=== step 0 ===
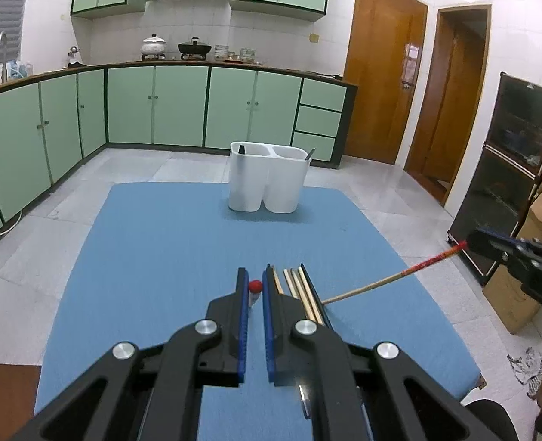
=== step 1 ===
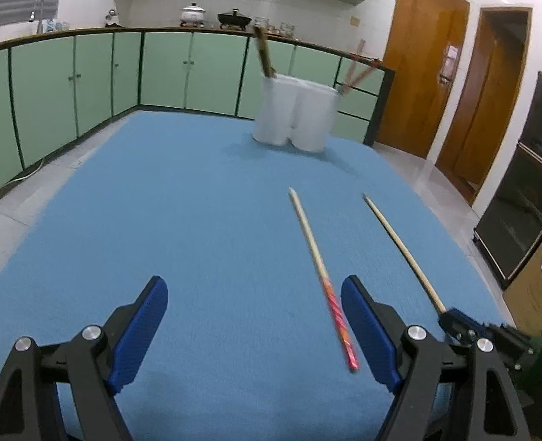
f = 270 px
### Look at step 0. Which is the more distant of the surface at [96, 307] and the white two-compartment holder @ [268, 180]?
The white two-compartment holder @ [268, 180] is the farther one.

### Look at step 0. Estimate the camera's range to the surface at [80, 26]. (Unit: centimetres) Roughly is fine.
Maybe 155 centimetres.

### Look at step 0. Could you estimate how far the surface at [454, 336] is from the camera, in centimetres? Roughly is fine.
Maybe 32 centimetres.

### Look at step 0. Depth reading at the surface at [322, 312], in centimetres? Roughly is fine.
The camera is 34 centimetres from the surface at [322, 312].

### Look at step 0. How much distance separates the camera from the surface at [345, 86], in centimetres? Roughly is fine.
Roughly 191 centimetres from the viewpoint.

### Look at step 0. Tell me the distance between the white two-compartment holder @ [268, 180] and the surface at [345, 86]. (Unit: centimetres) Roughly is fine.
Approximately 185 centimetres.

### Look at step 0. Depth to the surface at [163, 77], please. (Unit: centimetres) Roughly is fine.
The surface at [163, 77] sits about 178 centimetres away.

